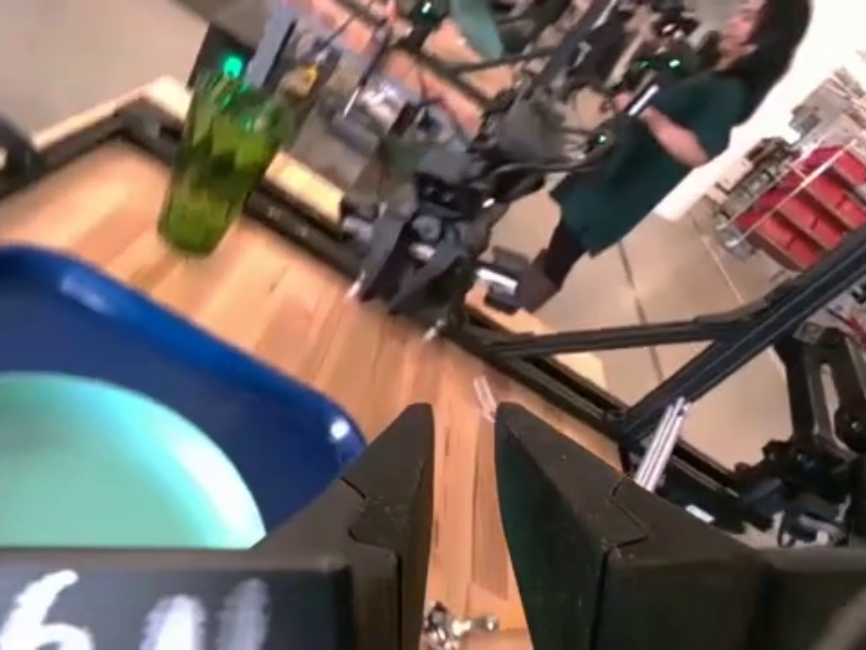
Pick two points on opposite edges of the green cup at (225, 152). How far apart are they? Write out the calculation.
Actual span: about 17.6 cm
Edges: (184, 253), (253, 86)
Apparent span = sqrt((253 - 184)^2 + (253 - 86)^2) = 181 px
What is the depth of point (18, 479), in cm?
35.3
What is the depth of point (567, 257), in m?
2.206
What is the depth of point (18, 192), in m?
0.518
